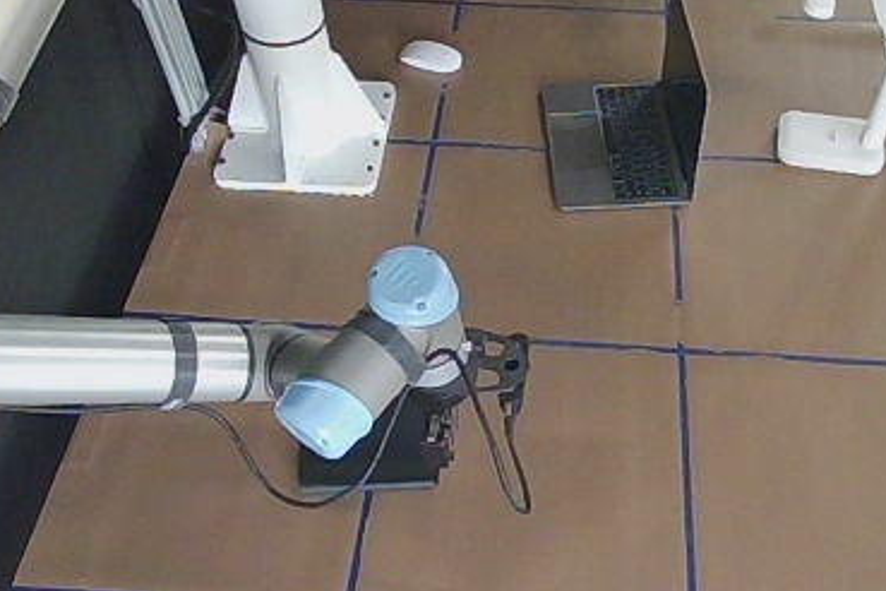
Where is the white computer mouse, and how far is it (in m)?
(416, 54), 1.590 m
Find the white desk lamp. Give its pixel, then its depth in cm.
(807, 140), 145.2 cm
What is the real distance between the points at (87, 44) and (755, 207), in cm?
102.5
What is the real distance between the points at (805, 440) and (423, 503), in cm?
50.0
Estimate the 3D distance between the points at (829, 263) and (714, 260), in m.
0.17
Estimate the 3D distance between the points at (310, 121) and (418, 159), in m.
0.18
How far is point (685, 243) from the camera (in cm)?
135.2
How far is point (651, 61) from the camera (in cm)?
160.7
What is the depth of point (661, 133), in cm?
148.7
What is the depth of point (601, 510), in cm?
109.7
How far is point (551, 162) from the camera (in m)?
1.45
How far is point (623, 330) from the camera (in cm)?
125.9
